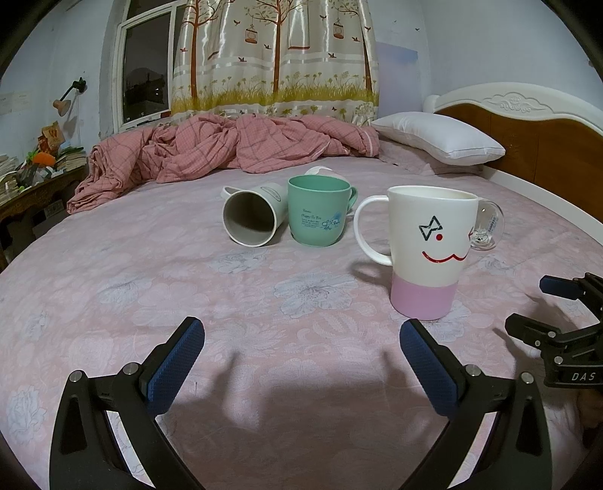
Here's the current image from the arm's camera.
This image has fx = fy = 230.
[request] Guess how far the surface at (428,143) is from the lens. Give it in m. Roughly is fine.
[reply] Roughly 0.73m from the viewpoint.
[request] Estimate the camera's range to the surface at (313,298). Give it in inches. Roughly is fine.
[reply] Maybe 8in.
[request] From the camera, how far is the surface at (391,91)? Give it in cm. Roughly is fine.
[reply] Close to 111cm.
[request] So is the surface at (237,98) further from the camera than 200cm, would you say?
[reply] no
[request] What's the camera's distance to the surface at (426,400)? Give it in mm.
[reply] Estimated at 107mm.
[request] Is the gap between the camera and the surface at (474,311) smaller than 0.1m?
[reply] no
